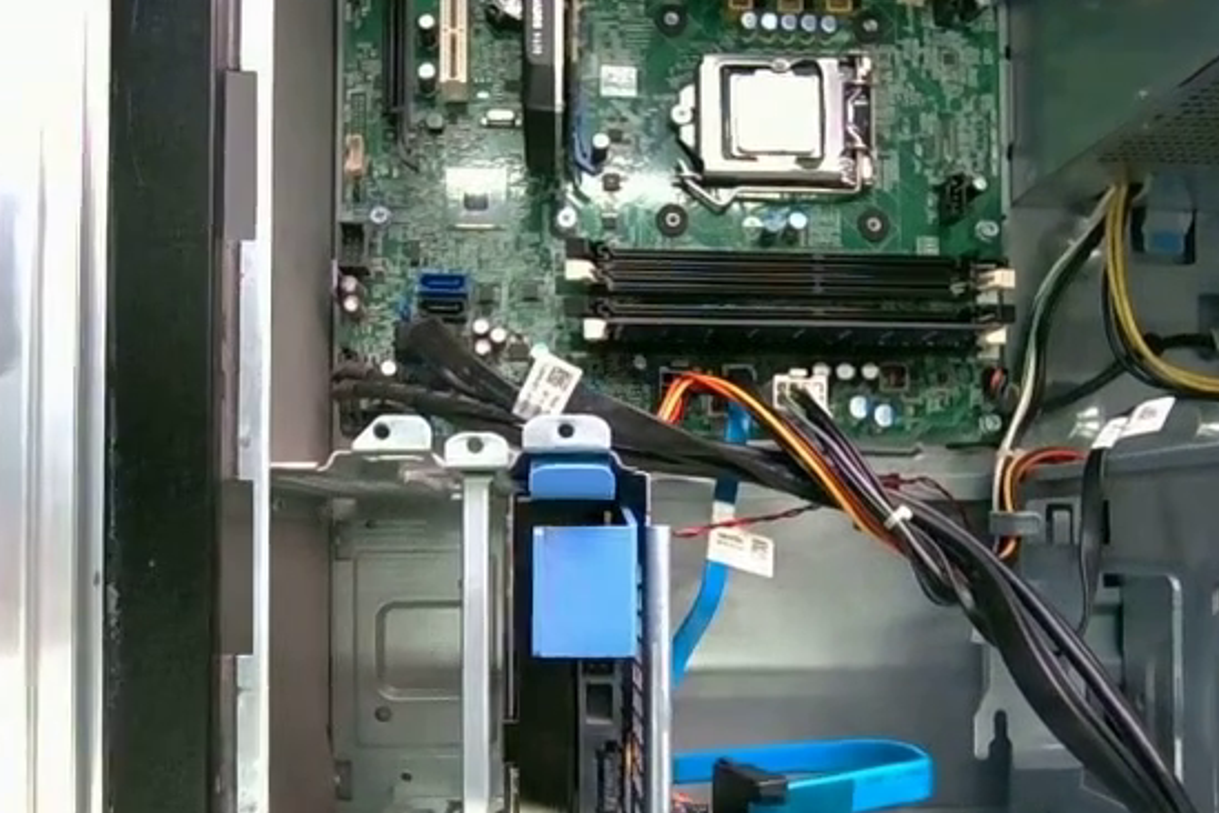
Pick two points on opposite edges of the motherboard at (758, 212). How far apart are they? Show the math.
Real size ≈ 24.3 cm
Endpoints: (338, 212), (1002, 212)
Size in the image = 1002 − 338 = 664 px
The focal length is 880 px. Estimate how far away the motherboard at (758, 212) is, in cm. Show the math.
Distance from the camera = focal length × real size / size in the image = 880 × 24.3 / 664 = 32.2 cm
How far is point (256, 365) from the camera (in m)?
0.161
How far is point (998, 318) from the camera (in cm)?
30.5
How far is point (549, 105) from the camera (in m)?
0.249
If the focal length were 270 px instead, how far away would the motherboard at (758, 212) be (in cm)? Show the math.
Distance from the camera = focal length × real size / size in the image = 270 × 24.3 / 664 = 9.9 cm
